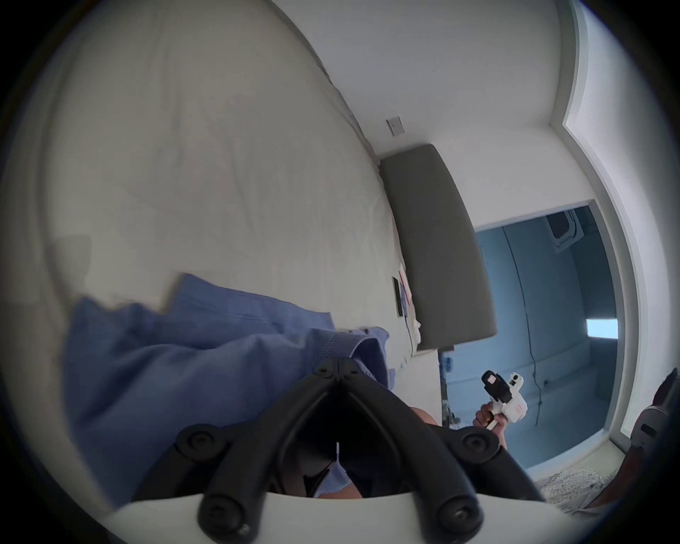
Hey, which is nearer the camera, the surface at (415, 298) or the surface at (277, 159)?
the surface at (277, 159)
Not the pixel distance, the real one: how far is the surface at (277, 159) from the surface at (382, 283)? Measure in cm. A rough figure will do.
roughly 47 cm
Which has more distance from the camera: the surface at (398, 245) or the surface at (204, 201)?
the surface at (398, 245)
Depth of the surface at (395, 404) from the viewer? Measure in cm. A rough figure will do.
roughly 6 cm
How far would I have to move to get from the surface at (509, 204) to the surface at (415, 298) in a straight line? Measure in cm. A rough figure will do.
roughly 95 cm
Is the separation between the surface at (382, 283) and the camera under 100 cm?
yes
